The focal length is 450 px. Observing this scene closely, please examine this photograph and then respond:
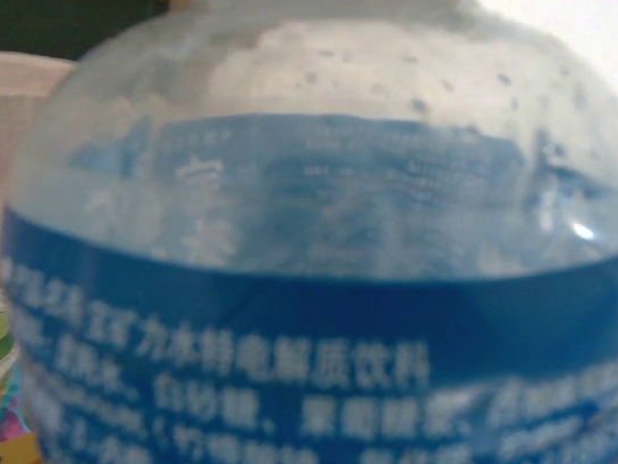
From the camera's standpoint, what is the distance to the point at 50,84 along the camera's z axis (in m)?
0.222

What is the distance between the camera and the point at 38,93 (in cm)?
22.3

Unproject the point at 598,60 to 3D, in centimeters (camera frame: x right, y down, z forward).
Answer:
(28.4, -16.9, 43.2)

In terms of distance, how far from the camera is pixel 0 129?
0.749 feet

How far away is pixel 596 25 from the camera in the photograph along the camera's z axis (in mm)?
410

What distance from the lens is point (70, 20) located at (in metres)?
1.569

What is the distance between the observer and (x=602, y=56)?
0.429m

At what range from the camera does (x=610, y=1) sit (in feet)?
1.287

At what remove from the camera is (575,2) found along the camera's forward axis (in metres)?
0.399

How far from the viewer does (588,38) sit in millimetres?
419

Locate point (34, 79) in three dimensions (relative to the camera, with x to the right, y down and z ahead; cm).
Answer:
(-13.4, -7.4, 21.8)
